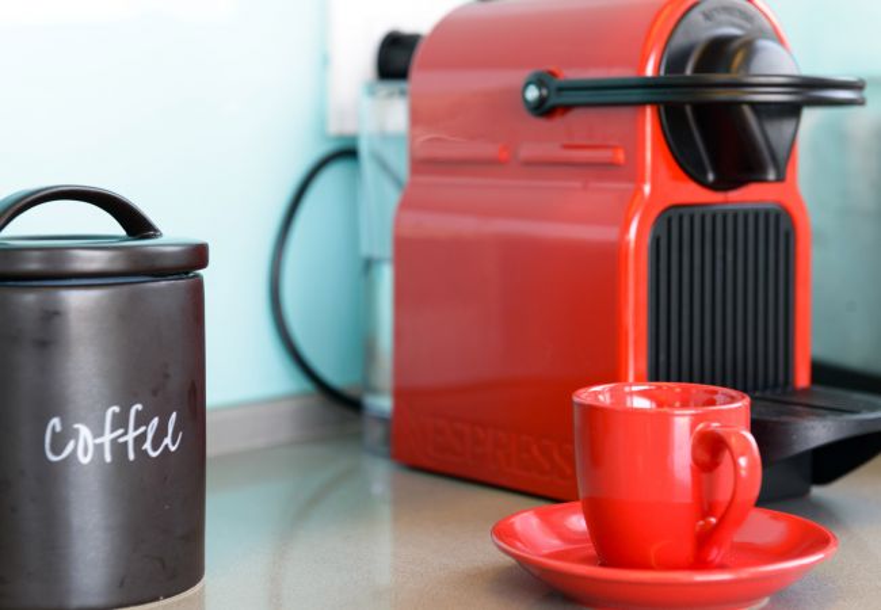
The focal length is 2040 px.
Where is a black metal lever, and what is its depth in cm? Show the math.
Pixel: (690, 91)
Opposite edges: (522, 91), (864, 88)
Apparent size = sqrt((864 - 522)^2 + (91 - 88)^2) = 342 px
Actual size: about 13.7 cm
Distance = focal length * actual size / apparent size = 2040 * 13.7 / 342 = 81.7 cm
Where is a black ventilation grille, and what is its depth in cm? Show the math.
Pixel: (723, 296)
Opposite edges: (720, 206), (724, 385)
Apparent size = sqrt((724 - 720)^2 + (385 - 206)^2) = 179 px
Actual size: about 7.6 cm
Distance = focal length * actual size / apparent size = 2040 * 7.6 / 179 = 86.6 cm
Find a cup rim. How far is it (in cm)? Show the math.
Pixel: (597, 389)
Opposite edges: (572, 396), (748, 399)
Apparent size = sqrt((748 - 572)^2 + (399 - 396)^2) = 176 px
Actual size: about 6.2 cm
Distance = focal length * actual size / apparent size = 2040 * 6.2 / 176 = 71.9 cm
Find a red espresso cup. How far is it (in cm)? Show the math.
Pixel: (664, 472)
Opposite edges: (643, 382), (686, 568)
Apparent size = sqrt((686 - 643)^2 + (568 - 382)^2) = 191 px
Actual size: about 6.5 cm
Distance = focal length * actual size / apparent size = 2040 * 6.5 / 191 = 69.4 cm
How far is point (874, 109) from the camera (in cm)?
106.4
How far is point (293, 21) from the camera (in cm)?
101.2
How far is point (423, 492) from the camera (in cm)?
90.0
